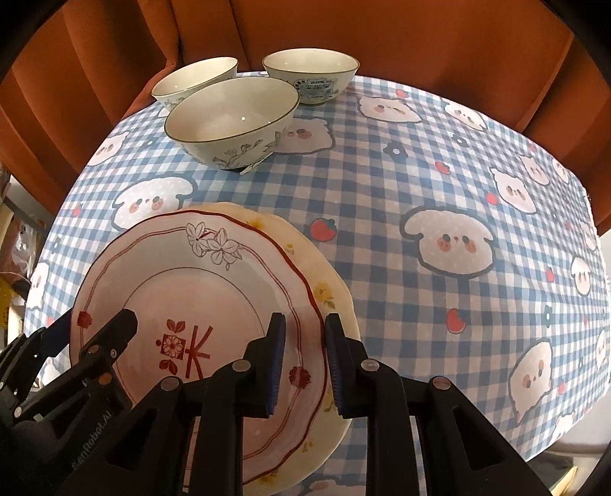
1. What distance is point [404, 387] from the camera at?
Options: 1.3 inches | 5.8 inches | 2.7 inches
2.7 inches
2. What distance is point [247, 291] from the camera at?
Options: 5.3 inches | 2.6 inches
5.3 inches
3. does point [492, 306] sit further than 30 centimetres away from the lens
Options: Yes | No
No
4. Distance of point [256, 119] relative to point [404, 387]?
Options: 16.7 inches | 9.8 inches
9.8 inches
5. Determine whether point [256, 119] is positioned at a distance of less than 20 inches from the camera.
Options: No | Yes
Yes
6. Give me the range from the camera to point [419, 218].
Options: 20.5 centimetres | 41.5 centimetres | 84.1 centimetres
20.5 centimetres
